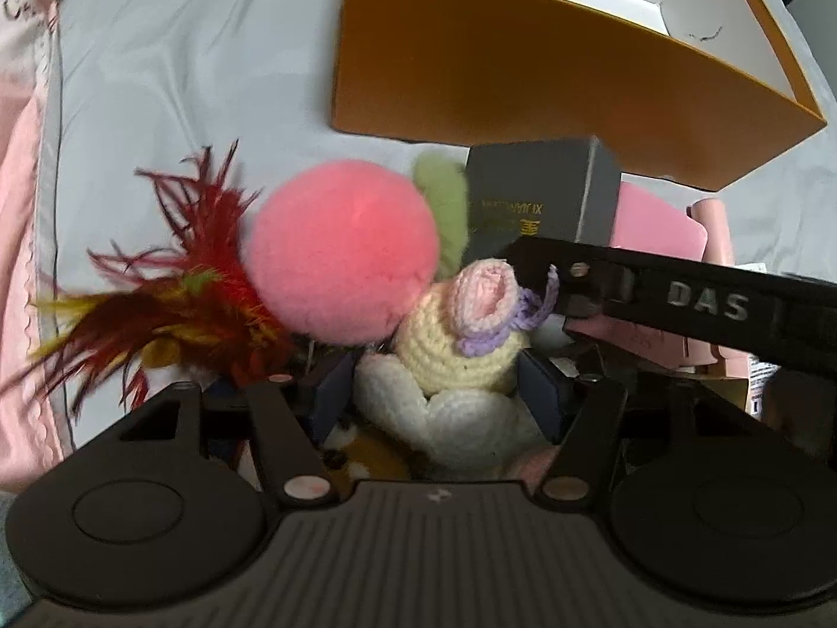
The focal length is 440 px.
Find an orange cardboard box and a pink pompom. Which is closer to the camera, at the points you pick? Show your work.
Orange cardboard box: at (555, 96), depth ~ 20.7 cm
Pink pompom: at (342, 250), depth ~ 14.9 cm
Compare the depths: 14.9 < 20.7
Answer: pink pompom
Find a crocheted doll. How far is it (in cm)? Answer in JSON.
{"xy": [466, 344], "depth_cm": 12.7}
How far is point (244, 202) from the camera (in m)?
0.20
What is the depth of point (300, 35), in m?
0.25
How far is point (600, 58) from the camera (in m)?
0.18
